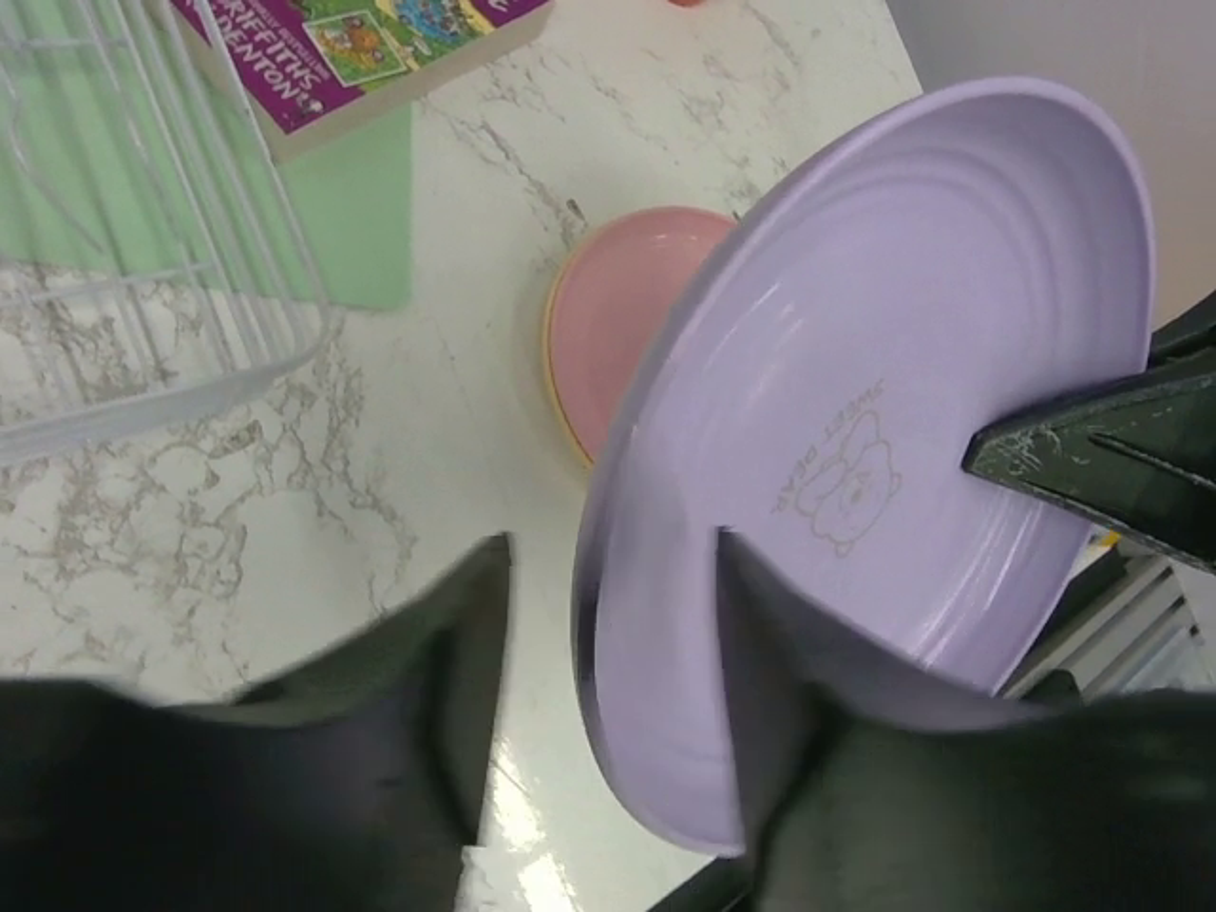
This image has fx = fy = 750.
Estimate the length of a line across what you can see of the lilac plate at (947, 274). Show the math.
Physical size ≈ 18.1 cm
Edges: (671, 838), (1048, 83)
Size in the image = √((1048 - 671)² + (838 - 83)²) = 844 px
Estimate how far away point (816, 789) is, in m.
0.070
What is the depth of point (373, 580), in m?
0.358
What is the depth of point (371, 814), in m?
0.064
